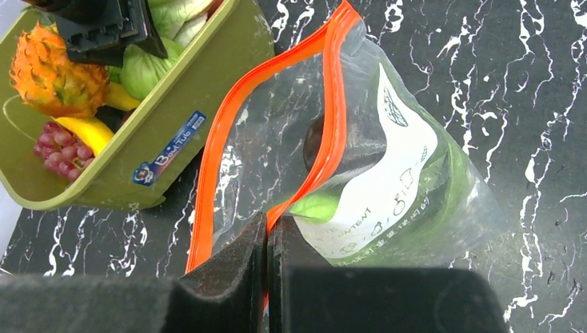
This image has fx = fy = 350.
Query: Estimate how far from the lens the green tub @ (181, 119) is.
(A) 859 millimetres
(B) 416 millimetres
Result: B
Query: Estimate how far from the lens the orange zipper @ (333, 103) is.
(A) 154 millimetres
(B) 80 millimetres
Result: A
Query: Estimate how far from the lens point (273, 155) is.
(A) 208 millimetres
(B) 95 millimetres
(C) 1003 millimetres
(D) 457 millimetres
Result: A
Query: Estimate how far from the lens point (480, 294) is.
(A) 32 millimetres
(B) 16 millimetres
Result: A
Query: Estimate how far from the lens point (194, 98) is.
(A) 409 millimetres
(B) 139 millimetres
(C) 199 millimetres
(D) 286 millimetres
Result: A
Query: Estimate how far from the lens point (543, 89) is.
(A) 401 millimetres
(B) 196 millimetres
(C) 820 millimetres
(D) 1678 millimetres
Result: A
